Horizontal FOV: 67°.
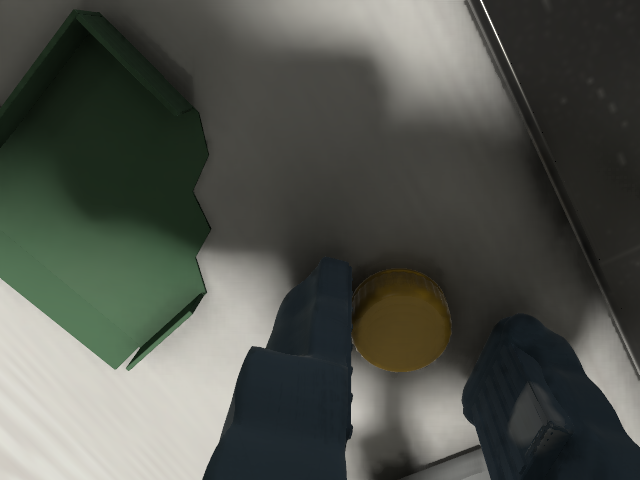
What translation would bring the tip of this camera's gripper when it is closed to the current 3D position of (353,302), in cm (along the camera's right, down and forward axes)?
(0.4, -0.1, 0.3)

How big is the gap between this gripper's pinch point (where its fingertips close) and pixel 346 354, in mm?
50

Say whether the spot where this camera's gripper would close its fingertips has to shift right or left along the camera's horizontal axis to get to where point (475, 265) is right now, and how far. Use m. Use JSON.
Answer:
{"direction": "right", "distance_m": 0.042}

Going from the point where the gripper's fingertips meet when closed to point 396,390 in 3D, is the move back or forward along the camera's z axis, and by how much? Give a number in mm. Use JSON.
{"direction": "forward", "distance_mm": 19}

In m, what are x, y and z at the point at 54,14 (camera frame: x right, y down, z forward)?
(-0.072, -0.061, 0.130)

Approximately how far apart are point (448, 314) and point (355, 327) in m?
0.03

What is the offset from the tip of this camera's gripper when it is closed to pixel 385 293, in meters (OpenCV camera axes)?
(0.013, -0.006, -0.009)

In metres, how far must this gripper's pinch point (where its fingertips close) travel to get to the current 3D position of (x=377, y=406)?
0.05

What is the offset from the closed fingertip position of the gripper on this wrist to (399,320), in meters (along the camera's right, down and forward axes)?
(0.017, 0.003, -0.006)

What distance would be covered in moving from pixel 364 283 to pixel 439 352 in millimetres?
31

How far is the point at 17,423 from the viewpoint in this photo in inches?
7.34

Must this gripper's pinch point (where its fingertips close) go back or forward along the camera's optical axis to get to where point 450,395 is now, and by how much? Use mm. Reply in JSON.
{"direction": "forward", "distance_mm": 18}

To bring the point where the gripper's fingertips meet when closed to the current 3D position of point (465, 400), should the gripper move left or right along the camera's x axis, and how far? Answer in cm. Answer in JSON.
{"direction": "right", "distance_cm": 3.7}

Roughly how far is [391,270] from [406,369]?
0.03m

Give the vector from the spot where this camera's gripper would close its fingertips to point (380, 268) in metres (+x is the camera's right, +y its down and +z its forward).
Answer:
(0.013, -0.012, 0.002)

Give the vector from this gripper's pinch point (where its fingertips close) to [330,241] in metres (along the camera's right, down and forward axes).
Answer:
(-0.003, -0.021, 0.000)

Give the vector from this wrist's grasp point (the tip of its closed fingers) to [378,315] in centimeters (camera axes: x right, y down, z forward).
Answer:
(1.1, 0.1, -0.6)

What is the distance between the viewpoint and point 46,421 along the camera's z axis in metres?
0.18

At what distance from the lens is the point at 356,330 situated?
0.14 meters

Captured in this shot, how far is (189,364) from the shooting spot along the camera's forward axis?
0.17 m
